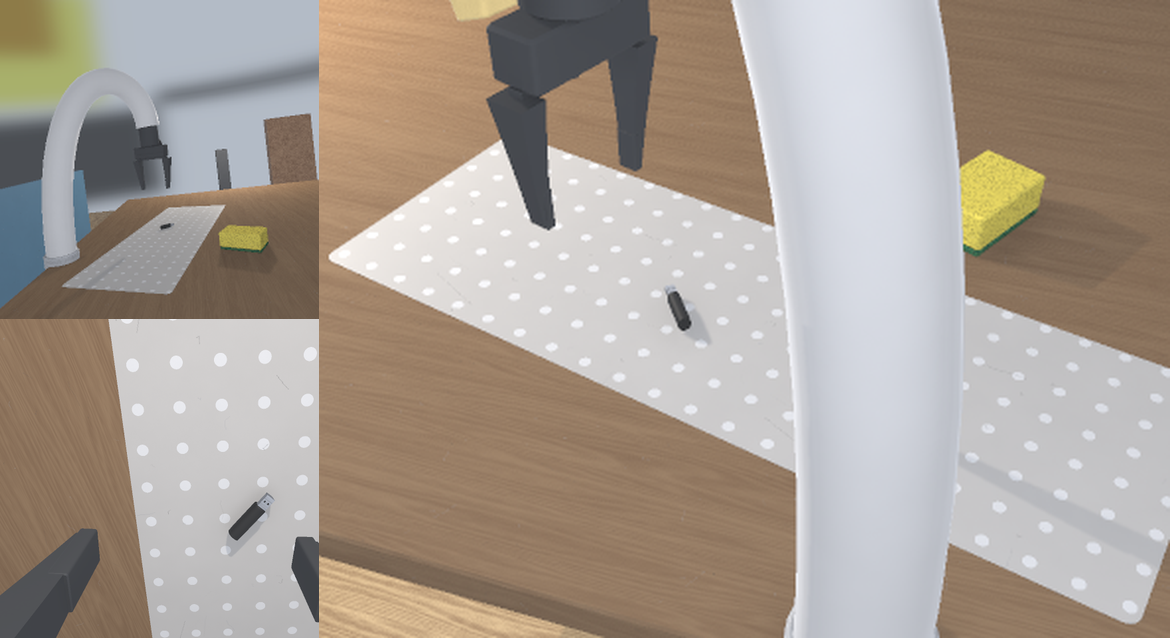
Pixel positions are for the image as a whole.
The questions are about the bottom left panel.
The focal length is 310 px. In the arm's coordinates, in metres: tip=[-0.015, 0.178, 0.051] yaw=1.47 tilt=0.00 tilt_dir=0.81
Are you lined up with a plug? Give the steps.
Plug: at (250, 516)
Where the gripper would land: (198, 465)
Offset right in the image ≈ 0.044 m
Offset up in the image ≈ -0.039 m
Image right, in the arm's axes = (cos(yaw), sin(yaw)) = (cos(1.47), sin(1.47)) = (0.101, 0.995)
Image up, in the arm's axes = (-sin(yaw), cos(yaw)) = (-0.995, 0.101)
Move = offset right × image right + offset up × image up = 0.044 × (0.101, 0.995) + (-0.039) × (-0.995, 0.101) = (0.043, 0.040) m
New position = tip + move = (-0.015, 0.178) + (0.043, 0.040) = (0.028, 0.218) m
Length of the move = √(0.043² + 0.040²) = 0.059 m
Lined up (within 0.02 m)? 0.059 ≥ 0.02, so no
